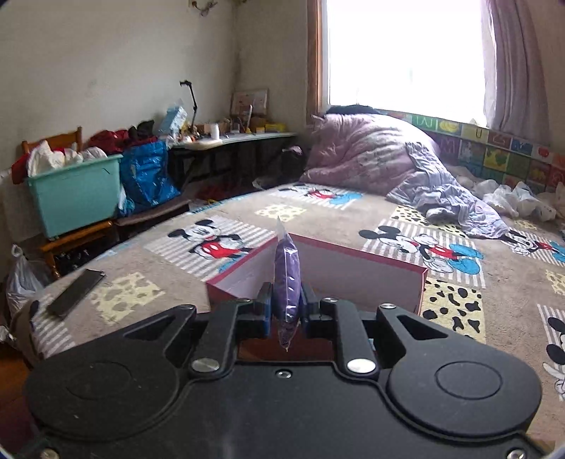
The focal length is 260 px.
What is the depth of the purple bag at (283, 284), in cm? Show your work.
Real span ≈ 1.3 cm
Opposite edges: (273, 284), (300, 285)
Apparent span = sqrt((300 - 273)^2 + (285 - 284)^2) = 27 px
Depth = focal length * real span / apparent span = 260 * 1.3 / 27 = 12.5 cm
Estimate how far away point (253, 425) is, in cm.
3.9
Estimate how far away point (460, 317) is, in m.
0.41
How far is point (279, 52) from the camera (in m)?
1.82
